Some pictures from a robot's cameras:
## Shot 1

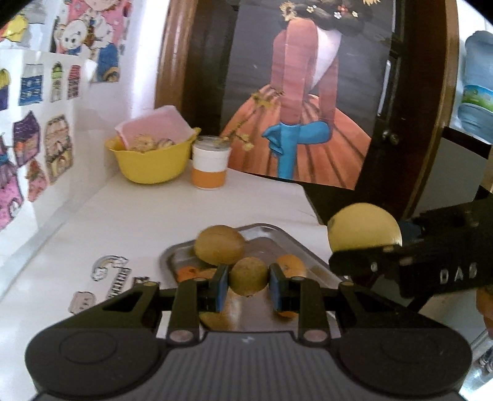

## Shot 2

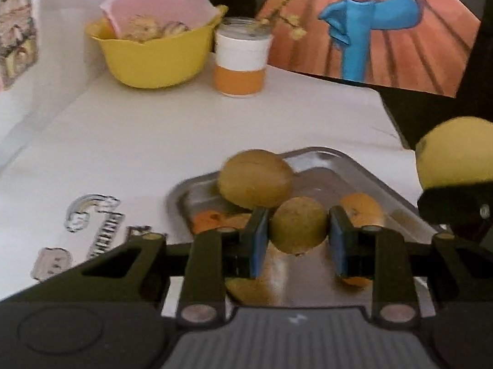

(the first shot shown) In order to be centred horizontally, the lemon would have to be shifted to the left.
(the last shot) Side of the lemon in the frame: right.
